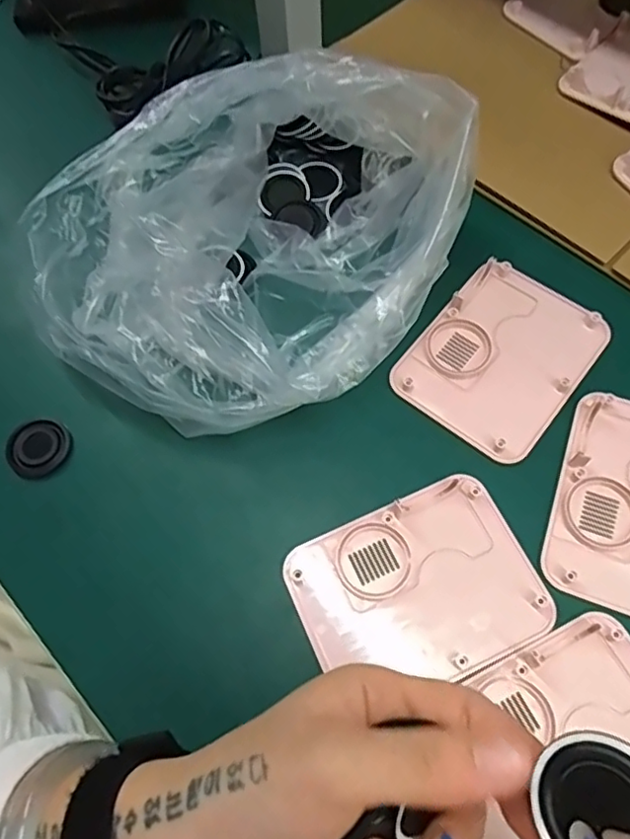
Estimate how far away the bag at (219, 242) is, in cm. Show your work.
Opposite edges: (19, 219), (465, 219)
True size ≈ 27.3 cm
Size in the image = 465 - 19 = 446 px
Focal length ≈ 600 px
Distance from the camera = focal length * true size / size in the image = 600 * 27.3 / 446 = 36.7 cm
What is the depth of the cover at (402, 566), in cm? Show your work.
Opposite edges: (311, 644), (521, 546)
True size ≈ 12.6 cm
Size in the image = sqrt((521 - 311)^2 + (644 - 546)^2) = 232 px
Distance from the camera = focal length * true size / size in the image = 600 * 12.6 / 232 = 32.6 cm
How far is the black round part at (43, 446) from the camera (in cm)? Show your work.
Opposite edges: (5, 449), (72, 449)
True size ≈ 4.1 cm
Size in the image = 72 - 5 = 67 px
Distance from the camera = focal length * true size / size in the image = 600 * 4.1 / 67 = 36.7 cm
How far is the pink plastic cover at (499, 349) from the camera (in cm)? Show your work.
Opposite edges: (550, 289), (448, 430)
True size ≈ 11.1 cm
Size in the image = sqrt((550 - 448)^2 + (430 - 289)^2) = 174 px
Distance from the camera = focal length * true size / size in the image = 600 * 11.1 / 174 = 38.3 cm
